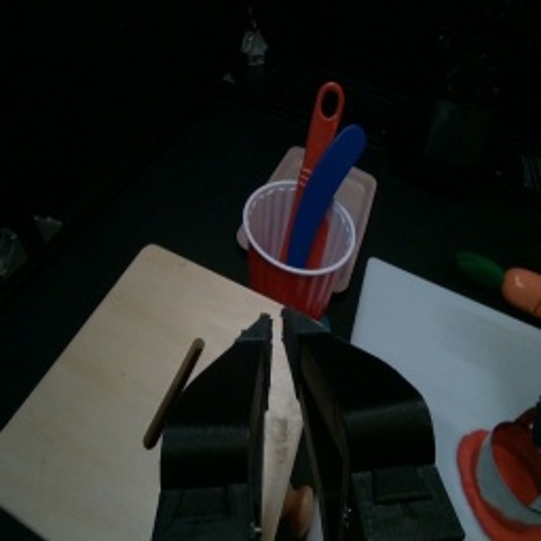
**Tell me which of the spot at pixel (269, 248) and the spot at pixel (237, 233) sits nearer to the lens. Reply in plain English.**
Looking at the spot at pixel (269, 248) and the spot at pixel (237, 233), the camera sits closer to the spot at pixel (269, 248).

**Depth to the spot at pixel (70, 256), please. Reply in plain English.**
The distance between the lens and the spot at pixel (70, 256) is 0.392 meters.

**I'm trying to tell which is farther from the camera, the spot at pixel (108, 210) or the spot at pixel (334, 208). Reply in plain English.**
Of the spot at pixel (108, 210) and the spot at pixel (334, 208), the more remote from the camera is the spot at pixel (108, 210).

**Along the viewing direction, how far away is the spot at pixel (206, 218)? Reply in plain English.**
Measured from the camera, the spot at pixel (206, 218) is 0.449 meters away.

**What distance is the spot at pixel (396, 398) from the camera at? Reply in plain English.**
The camera sees the spot at pixel (396, 398) at a depth of 0.075 meters.

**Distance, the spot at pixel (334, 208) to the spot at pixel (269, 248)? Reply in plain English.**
As the crow flies, the spot at pixel (334, 208) to the spot at pixel (269, 248) is 0.074 meters.

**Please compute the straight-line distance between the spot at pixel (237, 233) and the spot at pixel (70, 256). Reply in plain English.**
As the crow flies, the spot at pixel (237, 233) to the spot at pixel (70, 256) is 0.202 meters.

